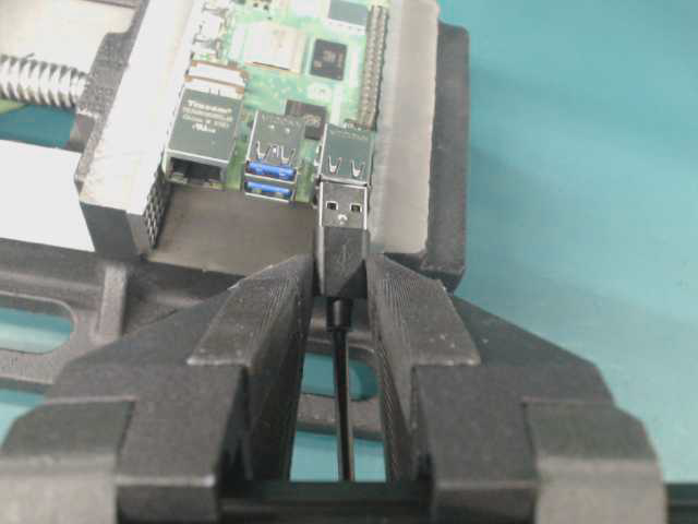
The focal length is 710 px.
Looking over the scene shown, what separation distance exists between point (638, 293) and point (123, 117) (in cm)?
17.7

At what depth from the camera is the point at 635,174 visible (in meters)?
0.27

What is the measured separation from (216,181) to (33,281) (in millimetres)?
56

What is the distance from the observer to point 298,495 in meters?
0.08

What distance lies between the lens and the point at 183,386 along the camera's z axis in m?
0.08

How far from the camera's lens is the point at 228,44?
0.609 ft

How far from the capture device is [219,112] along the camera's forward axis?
165 millimetres

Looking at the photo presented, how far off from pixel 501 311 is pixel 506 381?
0.488ft

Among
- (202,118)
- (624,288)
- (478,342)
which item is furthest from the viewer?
(624,288)

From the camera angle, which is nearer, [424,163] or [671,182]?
[424,163]

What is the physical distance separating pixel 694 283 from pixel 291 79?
0.16 metres

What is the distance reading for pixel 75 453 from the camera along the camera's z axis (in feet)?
0.23

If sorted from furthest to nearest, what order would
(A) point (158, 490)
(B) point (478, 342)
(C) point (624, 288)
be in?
(C) point (624, 288), (B) point (478, 342), (A) point (158, 490)

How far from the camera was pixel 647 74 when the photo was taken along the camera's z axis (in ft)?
0.97

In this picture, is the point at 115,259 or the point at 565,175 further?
the point at 565,175

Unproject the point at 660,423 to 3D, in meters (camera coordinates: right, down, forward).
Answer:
(0.100, 0.048, 0.224)

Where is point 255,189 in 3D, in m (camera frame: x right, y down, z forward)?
(-0.021, -0.020, 0.168)

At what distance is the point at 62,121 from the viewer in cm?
22.3

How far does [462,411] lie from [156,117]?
0.392 ft

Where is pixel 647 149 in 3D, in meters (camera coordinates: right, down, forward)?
(0.118, -0.048, 0.275)

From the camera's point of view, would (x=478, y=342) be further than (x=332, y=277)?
No

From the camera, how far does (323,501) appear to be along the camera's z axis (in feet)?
0.25

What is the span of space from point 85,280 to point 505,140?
0.525ft
